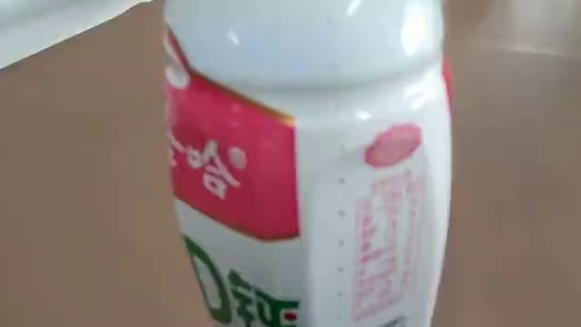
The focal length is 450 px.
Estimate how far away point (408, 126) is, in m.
0.068
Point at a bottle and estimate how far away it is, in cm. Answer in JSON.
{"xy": [307, 110], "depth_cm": 6.2}
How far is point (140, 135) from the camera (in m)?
0.350
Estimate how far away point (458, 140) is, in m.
0.353
